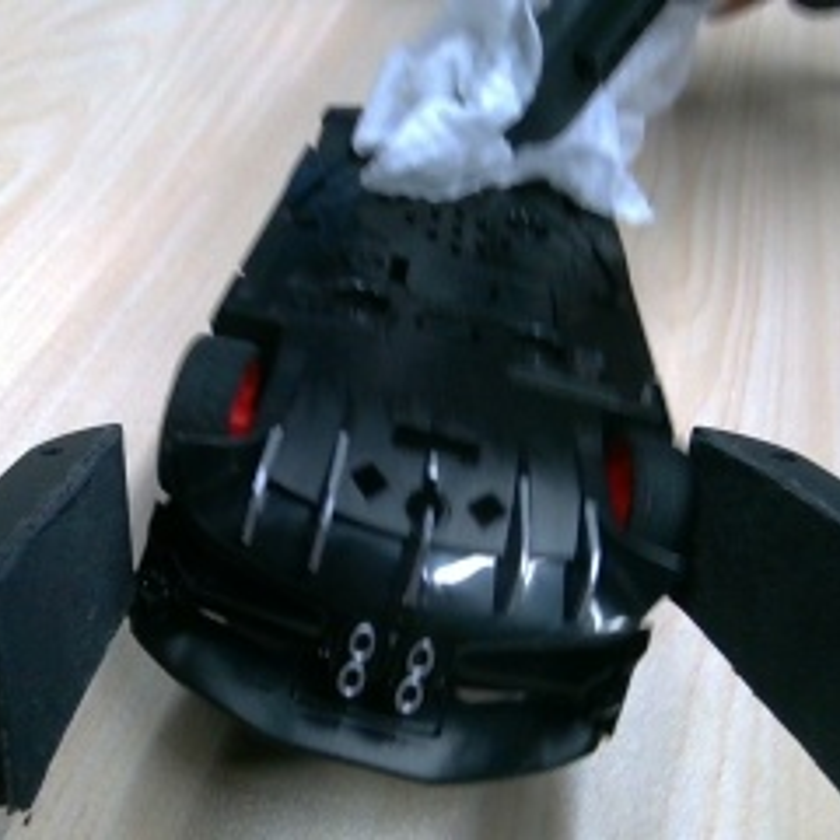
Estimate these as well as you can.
- With depth measured from the camera, does `depth(the white wipe) > depth(the black plastic toy car)` hold?
A: yes
B: no
- A
- Which of the white wipe or the black plastic toy car has the larger y coordinate if y increases upward in the image?
A: the black plastic toy car
B: the white wipe
- B
- If a background remover erased everything farther away than the nearer of the black plastic toy car and the white wipe, would the black plastic toy car be erased?
A: no
B: yes
- A
